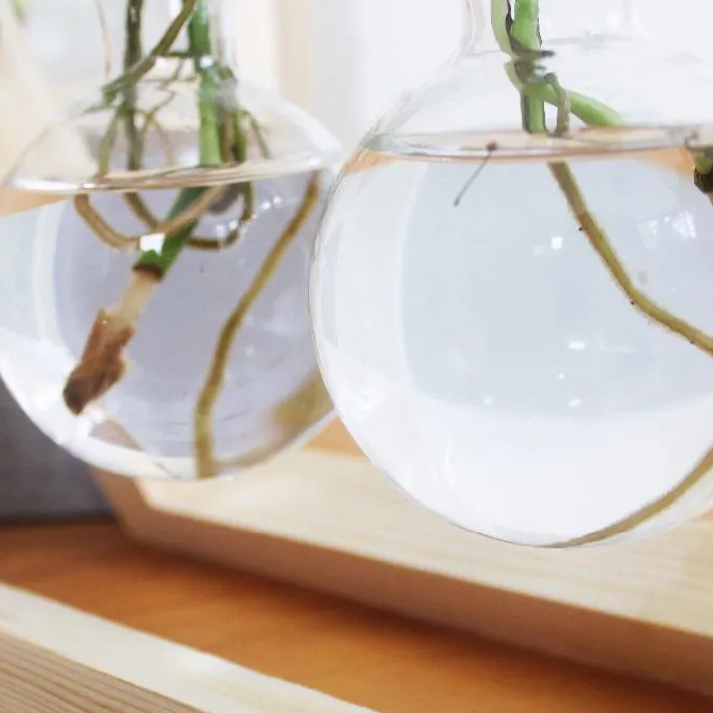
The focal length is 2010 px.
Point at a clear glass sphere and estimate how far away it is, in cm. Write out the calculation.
Position in the image: (174, 325)
Opposite edges: (146, 475), (174, 67)
Size in the image = √((174 − 146)² + (475 − 67)²) = 409 px
Physical size ≈ 8.0 cm
Depth = focal length × physical size ÷ size in the image = 2010 × 8.0 ÷ 409 = 39.3 cm
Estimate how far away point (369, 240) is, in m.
0.33
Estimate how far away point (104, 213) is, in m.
0.39
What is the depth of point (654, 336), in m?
0.31
